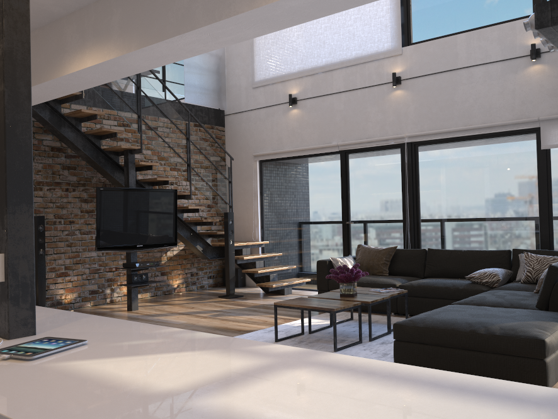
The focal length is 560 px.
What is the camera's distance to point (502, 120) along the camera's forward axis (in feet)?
21.6

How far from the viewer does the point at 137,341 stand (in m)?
1.83

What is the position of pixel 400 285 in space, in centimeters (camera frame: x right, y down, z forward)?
(132, 82, 609)

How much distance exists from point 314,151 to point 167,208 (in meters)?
2.40

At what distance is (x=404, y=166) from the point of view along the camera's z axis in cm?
743

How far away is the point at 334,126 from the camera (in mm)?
8054

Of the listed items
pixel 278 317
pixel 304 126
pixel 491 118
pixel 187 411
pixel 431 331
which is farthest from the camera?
pixel 304 126

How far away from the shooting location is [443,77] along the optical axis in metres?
7.03

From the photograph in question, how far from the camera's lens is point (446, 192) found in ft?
23.3

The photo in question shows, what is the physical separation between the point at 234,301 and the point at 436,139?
337 centimetres

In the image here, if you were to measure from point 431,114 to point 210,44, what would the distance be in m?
4.29

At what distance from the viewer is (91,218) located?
24.2ft

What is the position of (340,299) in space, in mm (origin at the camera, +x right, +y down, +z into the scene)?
(553, 812, 5050)

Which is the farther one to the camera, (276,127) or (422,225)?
(276,127)

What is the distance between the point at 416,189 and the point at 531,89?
1798 millimetres

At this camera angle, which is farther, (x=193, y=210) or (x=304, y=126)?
(x=304, y=126)

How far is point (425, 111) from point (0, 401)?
21.9 ft

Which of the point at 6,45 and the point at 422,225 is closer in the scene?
the point at 6,45

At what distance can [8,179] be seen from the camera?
191 cm

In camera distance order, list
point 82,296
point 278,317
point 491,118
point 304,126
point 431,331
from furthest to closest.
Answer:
point 304,126 → point 82,296 → point 491,118 → point 278,317 → point 431,331

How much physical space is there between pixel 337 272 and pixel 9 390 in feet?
13.5

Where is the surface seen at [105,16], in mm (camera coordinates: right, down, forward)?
(-1203, -1340, 3845)

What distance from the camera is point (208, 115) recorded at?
359 inches
